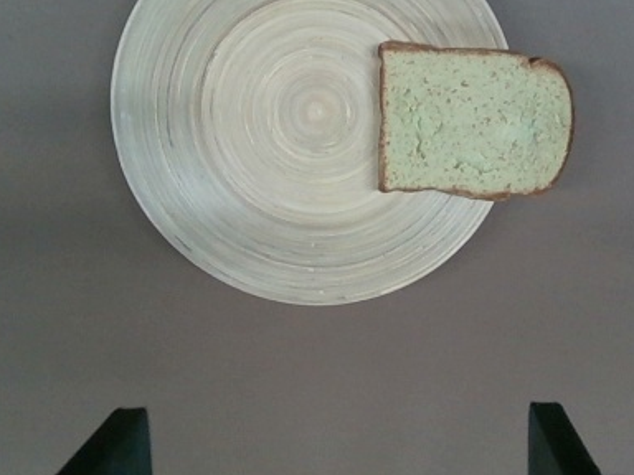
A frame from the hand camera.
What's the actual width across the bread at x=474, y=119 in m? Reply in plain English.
0.141 m, roughly.
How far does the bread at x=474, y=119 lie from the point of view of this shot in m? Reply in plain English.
Maybe 0.470 m.
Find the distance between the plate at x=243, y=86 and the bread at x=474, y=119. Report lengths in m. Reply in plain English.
roughly 0.181 m
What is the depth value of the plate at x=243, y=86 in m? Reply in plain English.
0.500 m or so.
